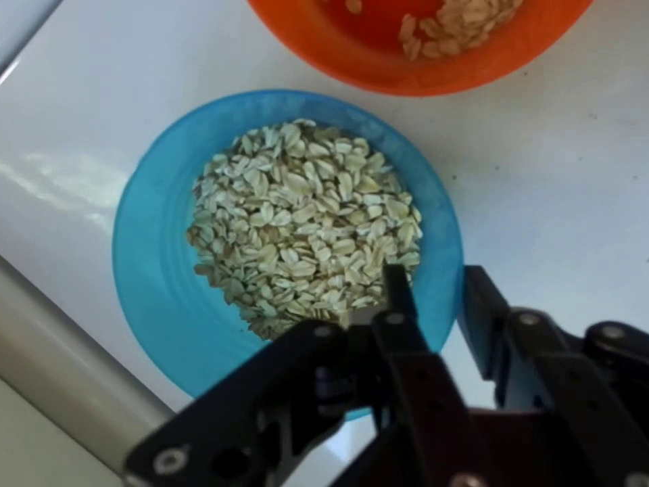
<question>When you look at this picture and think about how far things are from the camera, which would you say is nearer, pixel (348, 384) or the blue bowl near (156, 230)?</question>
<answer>pixel (348, 384)</answer>
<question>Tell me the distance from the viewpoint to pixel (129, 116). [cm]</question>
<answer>approx. 20.7 cm</answer>
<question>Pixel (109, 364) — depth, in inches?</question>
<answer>approx. 9.6 in</answer>
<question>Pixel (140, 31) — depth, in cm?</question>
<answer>approx. 19.7 cm</answer>
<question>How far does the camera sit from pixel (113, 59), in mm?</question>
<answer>approx. 201 mm</answer>
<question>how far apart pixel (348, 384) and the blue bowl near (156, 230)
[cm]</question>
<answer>approx. 10.4 cm</answer>
